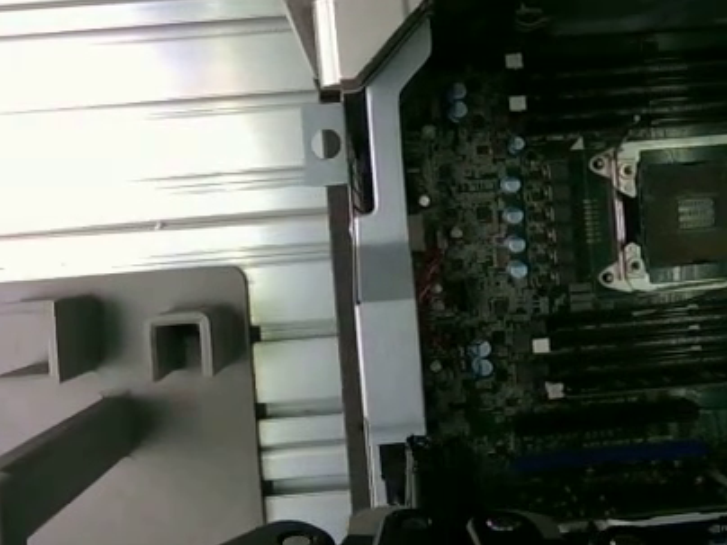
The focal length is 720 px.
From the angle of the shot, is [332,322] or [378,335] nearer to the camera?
[378,335]

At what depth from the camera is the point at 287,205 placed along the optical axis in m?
0.366

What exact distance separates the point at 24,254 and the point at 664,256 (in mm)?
323

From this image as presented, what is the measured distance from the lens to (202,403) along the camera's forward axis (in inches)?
14.50

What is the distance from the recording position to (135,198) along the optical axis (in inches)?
14.51

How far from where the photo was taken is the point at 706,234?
1.120 ft

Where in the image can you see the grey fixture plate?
(60, 405)

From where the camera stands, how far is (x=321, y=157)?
8.40 inches

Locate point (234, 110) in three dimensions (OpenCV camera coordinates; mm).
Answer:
(-66, -83, 364)

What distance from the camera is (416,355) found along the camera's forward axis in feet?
0.651

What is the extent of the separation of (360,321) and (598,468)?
188 mm

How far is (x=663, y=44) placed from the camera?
338mm

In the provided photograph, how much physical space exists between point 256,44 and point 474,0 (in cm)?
13.0

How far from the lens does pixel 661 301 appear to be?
34.4cm

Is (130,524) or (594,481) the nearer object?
(594,481)

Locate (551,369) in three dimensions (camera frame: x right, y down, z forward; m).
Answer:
(0.090, 0.046, 0.341)

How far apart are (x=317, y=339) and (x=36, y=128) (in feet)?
0.591

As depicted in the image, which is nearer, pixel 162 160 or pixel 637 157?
pixel 637 157
